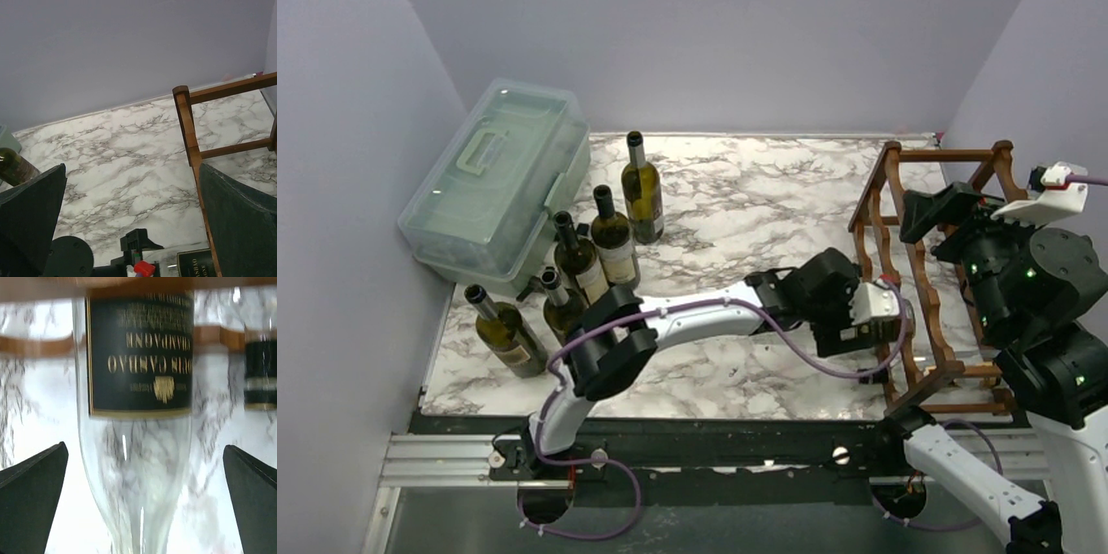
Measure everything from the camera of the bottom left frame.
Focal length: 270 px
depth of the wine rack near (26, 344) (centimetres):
25
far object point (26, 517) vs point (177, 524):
point (177, 524)
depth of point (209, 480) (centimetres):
23
